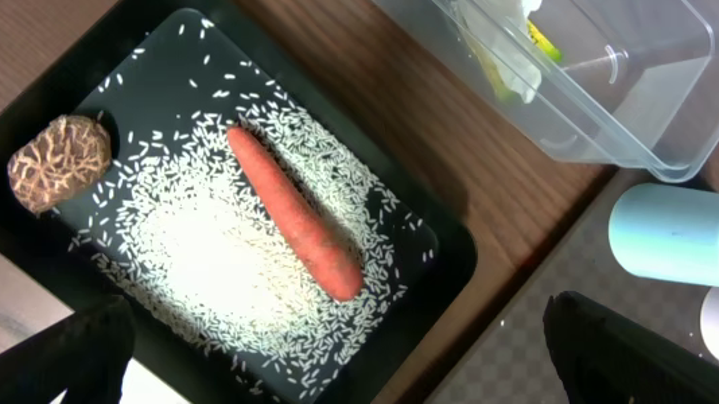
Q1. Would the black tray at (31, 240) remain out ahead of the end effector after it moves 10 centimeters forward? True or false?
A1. true

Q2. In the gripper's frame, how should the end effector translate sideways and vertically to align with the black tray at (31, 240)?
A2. 18.7 centimeters to the left, 8.6 centimeters down

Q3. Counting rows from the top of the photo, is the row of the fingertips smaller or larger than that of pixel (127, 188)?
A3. larger

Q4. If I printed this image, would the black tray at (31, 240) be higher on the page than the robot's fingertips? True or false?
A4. true

